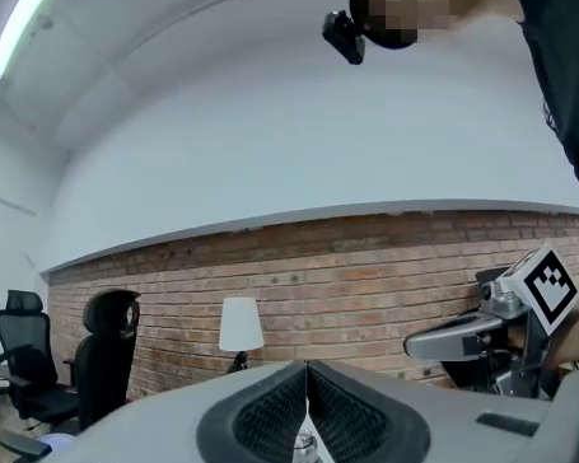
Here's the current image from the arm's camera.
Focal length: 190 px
Between the surface at (242,337) and the surface at (314,209), the one that comes first in depth is the surface at (242,337).
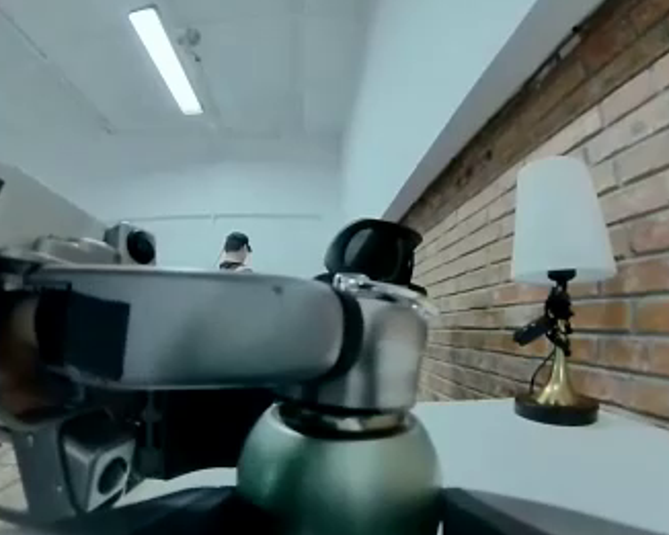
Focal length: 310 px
Between the surface at (286,220) and the surface at (306,443), the one that comes first in depth is the surface at (306,443).
